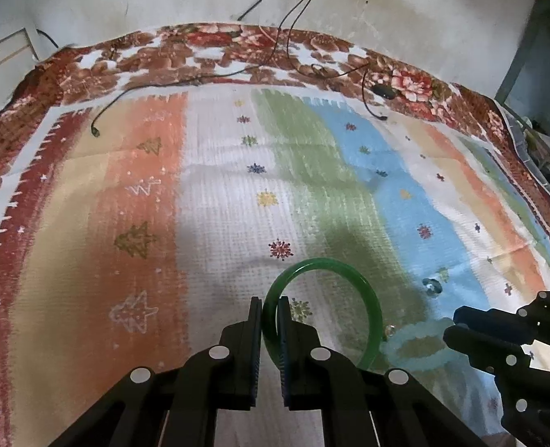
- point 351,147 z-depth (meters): 0.366
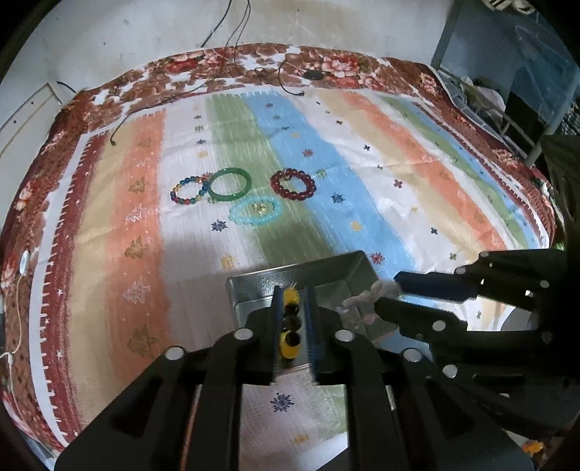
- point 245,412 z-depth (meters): 0.172
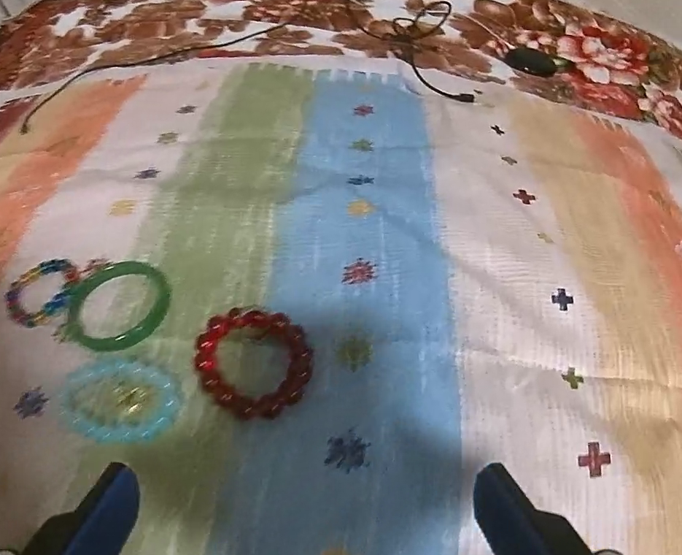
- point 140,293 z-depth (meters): 0.276
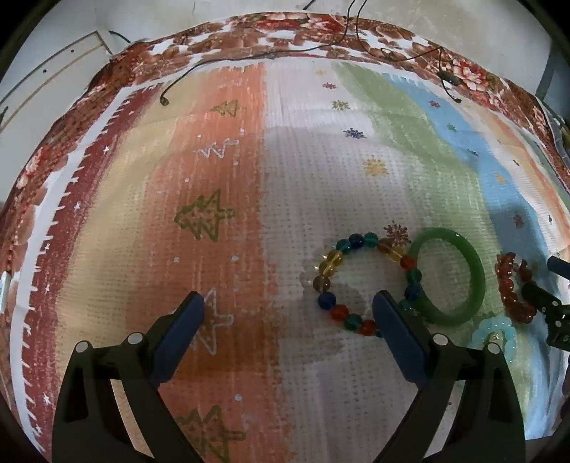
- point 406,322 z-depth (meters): 0.074
